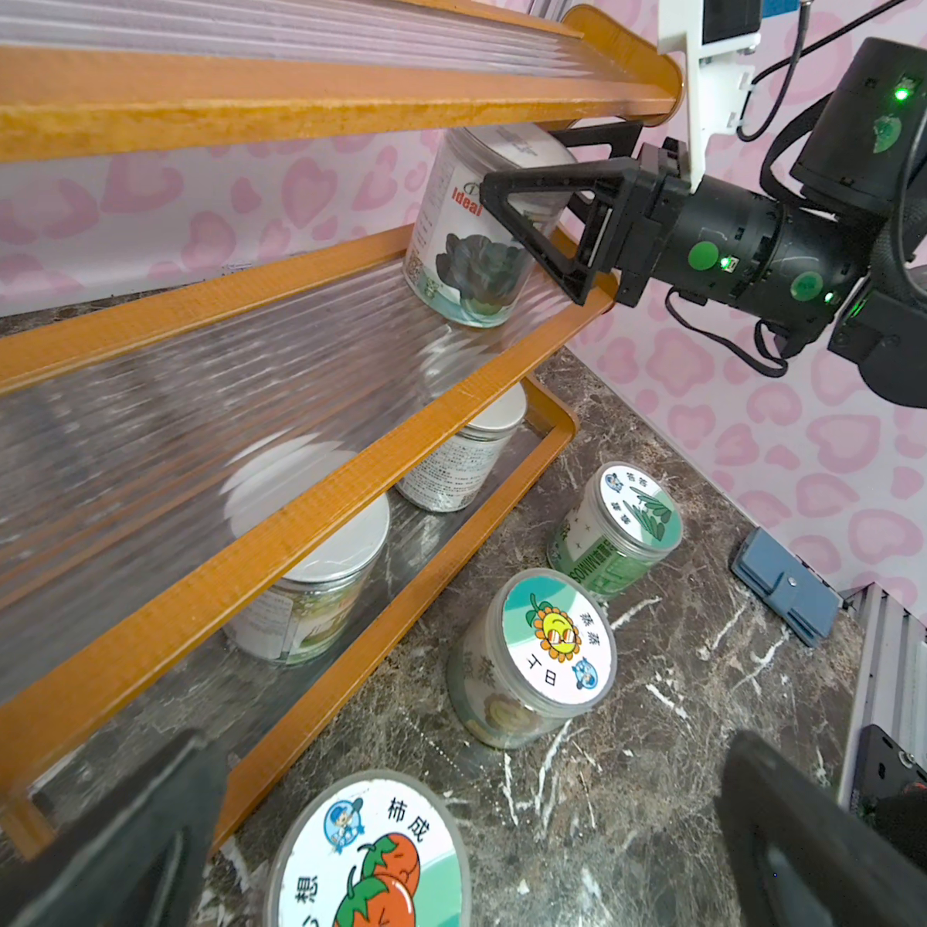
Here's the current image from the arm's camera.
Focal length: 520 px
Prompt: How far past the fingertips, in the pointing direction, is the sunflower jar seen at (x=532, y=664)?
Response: Something like 0.155 m.

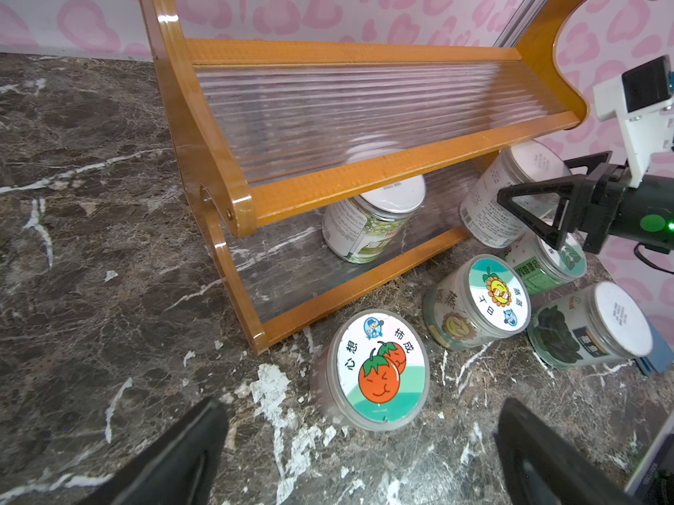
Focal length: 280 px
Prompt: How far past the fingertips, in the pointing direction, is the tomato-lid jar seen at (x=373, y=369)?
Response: Something like 0.092 m.

